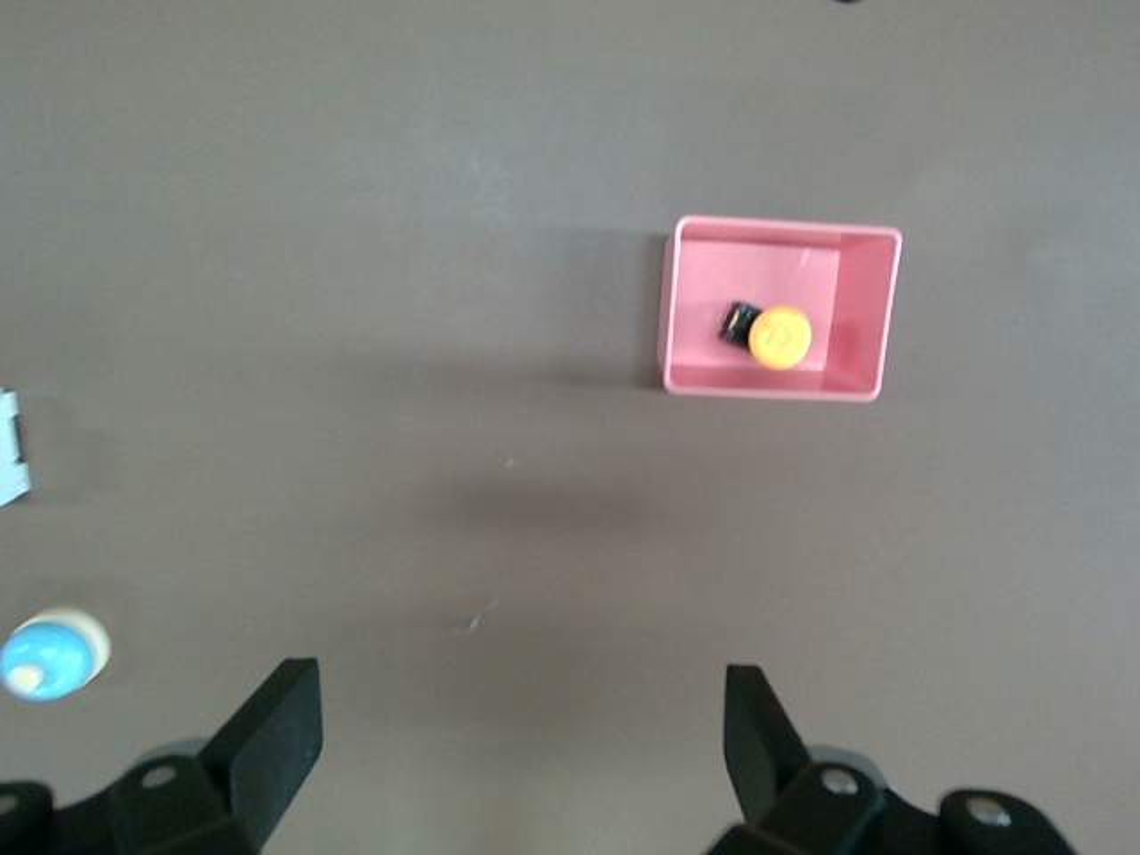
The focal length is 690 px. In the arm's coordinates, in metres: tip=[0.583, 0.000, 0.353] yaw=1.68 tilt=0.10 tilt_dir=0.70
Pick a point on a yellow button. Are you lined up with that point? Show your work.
Yellow button: at (781, 330)
Going straight down, the gripper lands at: (529, 417)
Offset right in the picture ≈ 0.158 m
Offset up in the picture ≈ 0.067 m
Picture right, in the arm's axes = (cos(yaw), sin(yaw)) = (cos(1.68), sin(1.68)) = (-0.109, 0.994)
Picture up, in the arm's axes = (-sin(yaw), cos(yaw)) = (-0.994, -0.109)
Move = offset right * picture right + offset up * picture up = 0.158 * (-0.109, 0.994) + 0.067 * (-0.994, -0.109) = (-0.084, 0.150) m
Target = tip + move = (0.583, 0.000) + (-0.084, 0.150) = (0.499, 0.150) m
Length of the move = sqrt((-0.084)^2 + 0.150^2) = 0.172 m
Lined up (within 0.02 m)? 0.172 >= 0.02, so no
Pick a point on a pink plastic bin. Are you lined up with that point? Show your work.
Pink plastic bin: at (832, 271)
Going straight down, the gripper lands at: (529, 417)
Offset right in the picture ≈ 0.224 m
Offset up in the picture ≈ 0.105 m
Picture right, in the arm's axes = (cos(yaw), sin(yaw)) = (cos(1.68), sin(1.68)) = (-0.109, 0.994)
Picture up, in the arm's axes = (-sin(yaw), cos(yaw)) = (-0.994, -0.109)
Move = offset right * picture right + offset up * picture up = 0.224 * (-0.109, 0.994) + 0.105 * (-0.994, -0.109) = (-0.129, 0.211) m
Target = tip + move = (0.583, 0.000) + (-0.129, 0.211) = (0.454, 0.211) m
Length of the move = sqrt((-0.129)^2 + 0.211^2) = 0.247 m
Lined up (within 0.02 m)? 0.247 >= 0.02, so no
